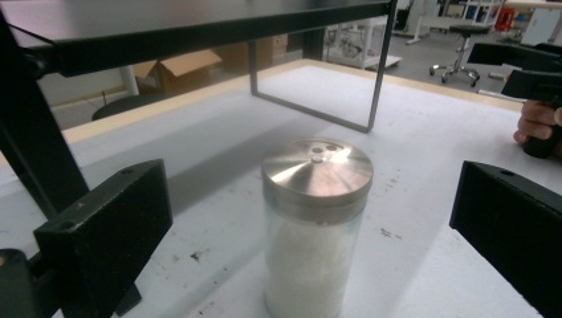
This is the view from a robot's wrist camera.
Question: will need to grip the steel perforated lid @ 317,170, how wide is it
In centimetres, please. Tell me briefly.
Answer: Somewhere near 4.3 centimeters.

